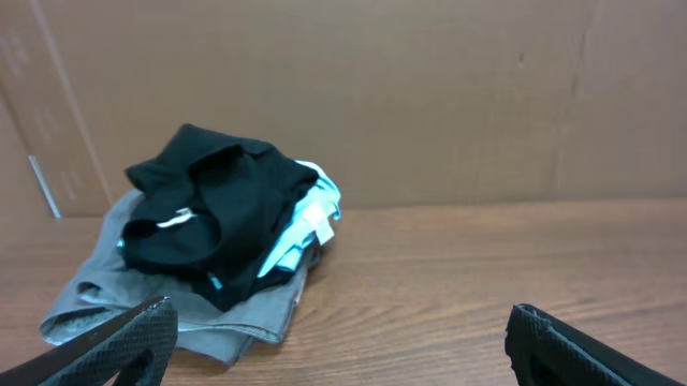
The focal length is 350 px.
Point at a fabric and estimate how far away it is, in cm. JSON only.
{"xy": [108, 287], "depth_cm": 33.3}
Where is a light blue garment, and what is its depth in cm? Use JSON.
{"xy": [316, 208], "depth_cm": 42.9}
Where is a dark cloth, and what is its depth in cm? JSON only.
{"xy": [220, 175], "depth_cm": 37.3}
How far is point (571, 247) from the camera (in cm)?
50.9
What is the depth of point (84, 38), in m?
0.506
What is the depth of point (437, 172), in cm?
62.2
